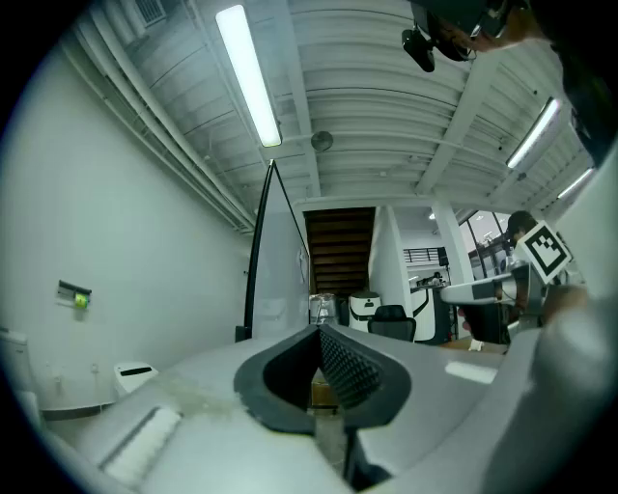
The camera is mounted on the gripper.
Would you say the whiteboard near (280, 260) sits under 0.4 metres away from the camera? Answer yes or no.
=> no
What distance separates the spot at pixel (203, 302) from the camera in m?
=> 1.72 metres
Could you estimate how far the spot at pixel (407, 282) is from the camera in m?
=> 1.75 metres
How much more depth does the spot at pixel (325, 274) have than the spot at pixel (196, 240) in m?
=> 1.64 metres
